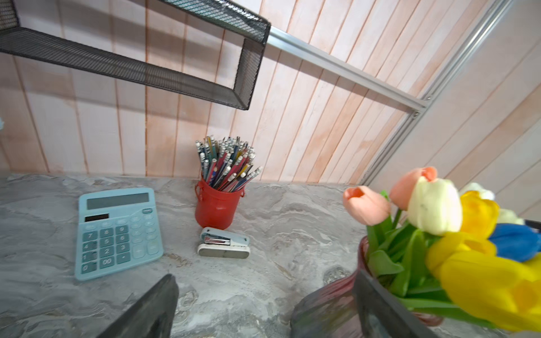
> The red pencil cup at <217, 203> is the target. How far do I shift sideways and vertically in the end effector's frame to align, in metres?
left: 0.098 metres / down: 0.136 metres
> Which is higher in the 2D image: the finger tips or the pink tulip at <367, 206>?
the pink tulip at <367, 206>
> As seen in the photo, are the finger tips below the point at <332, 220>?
yes
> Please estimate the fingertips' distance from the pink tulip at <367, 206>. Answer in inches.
5.0 inches
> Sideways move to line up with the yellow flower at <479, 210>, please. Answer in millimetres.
right: 159 millimetres
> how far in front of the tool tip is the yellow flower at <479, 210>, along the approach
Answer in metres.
0.051 metres
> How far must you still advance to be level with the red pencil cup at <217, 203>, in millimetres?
252 millimetres
